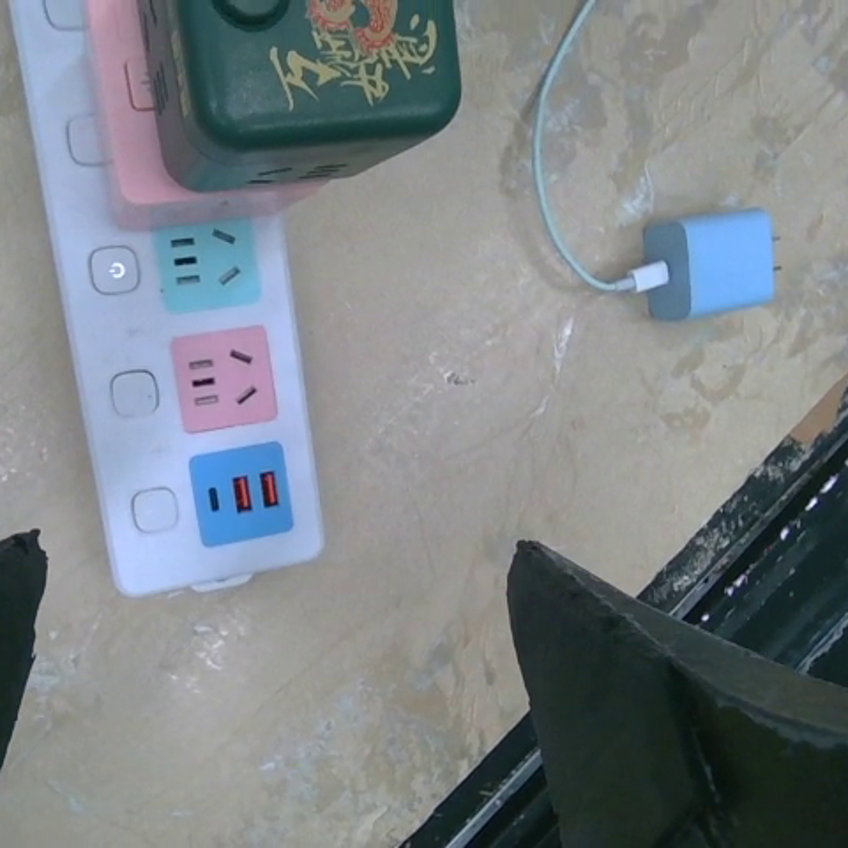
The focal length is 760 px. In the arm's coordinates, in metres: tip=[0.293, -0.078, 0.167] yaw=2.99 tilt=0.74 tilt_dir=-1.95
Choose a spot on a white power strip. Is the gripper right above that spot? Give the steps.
White power strip: at (177, 304)
Going straight down, the gripper lands at: (220, 455)
Error right in the image ≈ -0.014 m
Error up in the image ≈ 0.052 m
Image right, in the arm's axes = (cos(yaw), sin(yaw)) = (cos(2.99), sin(2.99)) = (-0.989, 0.151)
Image up, in the arm's axes = (-sin(yaw), cos(yaw)) = (-0.151, -0.989)
Move = error right × image right + error up × image up = -0.014 × (-0.989, 0.151) + 0.052 × (-0.151, -0.989) = (0.006, -0.054) m
Target = tip + move = (0.293, -0.078) + (0.006, -0.054) = (0.299, -0.132) m
Distance to move = √(0.006² + (-0.054)²) = 0.054 m
Lined up (within 0.02 m)? 0.054 ≥ 0.02, so no
